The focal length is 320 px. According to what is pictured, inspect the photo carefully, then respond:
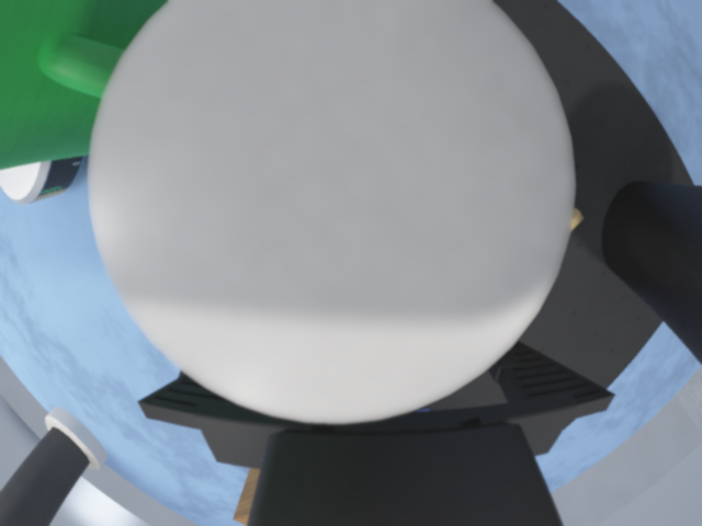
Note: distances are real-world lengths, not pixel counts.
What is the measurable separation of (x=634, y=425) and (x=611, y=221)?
23.3 cm

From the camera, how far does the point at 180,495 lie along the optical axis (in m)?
0.255

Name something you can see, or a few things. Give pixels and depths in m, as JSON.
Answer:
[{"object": "cup", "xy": [659, 252], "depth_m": 0.083}, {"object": "bottle", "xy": [331, 196], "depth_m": 0.015}, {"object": "mug", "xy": [76, 66], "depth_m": 0.033}]

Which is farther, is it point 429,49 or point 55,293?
point 55,293

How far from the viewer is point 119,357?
18.1cm

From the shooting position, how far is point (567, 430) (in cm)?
18.3

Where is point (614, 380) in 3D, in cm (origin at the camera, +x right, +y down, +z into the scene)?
(19.5, 8.7, 16.5)

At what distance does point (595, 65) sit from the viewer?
10.0cm

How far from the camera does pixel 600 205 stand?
0.125 meters

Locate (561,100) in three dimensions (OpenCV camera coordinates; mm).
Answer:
(97, -75, 110)

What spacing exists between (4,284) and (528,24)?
442 millimetres

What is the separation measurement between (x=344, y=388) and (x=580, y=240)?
0.538 feet

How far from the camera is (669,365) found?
161mm

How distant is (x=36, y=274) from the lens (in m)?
0.164

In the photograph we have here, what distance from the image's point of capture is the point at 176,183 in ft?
0.050

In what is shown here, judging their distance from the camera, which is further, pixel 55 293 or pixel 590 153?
pixel 55 293

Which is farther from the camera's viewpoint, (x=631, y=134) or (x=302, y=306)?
(x=631, y=134)

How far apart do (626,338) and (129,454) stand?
0.453 meters
